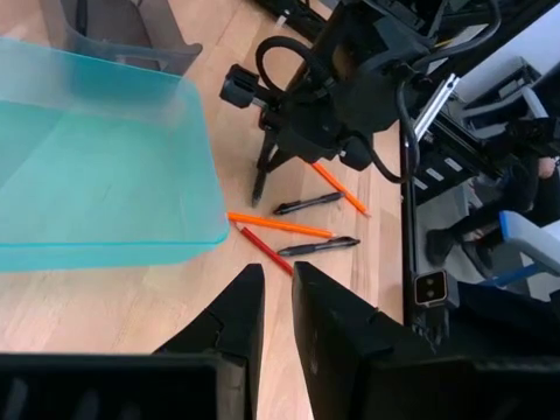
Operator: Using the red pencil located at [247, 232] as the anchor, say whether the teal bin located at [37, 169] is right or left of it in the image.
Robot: left
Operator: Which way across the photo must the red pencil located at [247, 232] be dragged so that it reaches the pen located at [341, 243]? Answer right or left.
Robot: right
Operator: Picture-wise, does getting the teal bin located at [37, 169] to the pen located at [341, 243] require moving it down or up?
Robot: down
